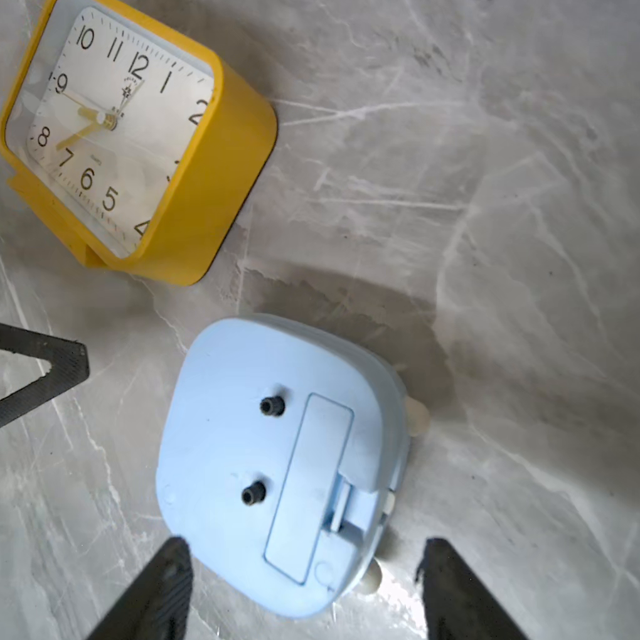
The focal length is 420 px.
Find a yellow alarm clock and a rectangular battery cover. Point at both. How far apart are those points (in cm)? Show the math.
Yellow alarm clock: pixel (127, 134), depth ≈ 21.0 cm
Rectangular battery cover: pixel (309, 479), depth ≈ 14.2 cm
Gap across the image ≈ 16.3 cm
Depth gap = 21.0 - 14.2 = 6.8 cm
Total distance = √(gap across the image² + depth gap²) = √(16.3² + 6.8²) = 17.7 cm
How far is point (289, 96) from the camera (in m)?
0.20
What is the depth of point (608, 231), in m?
0.14
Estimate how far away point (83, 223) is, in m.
0.20
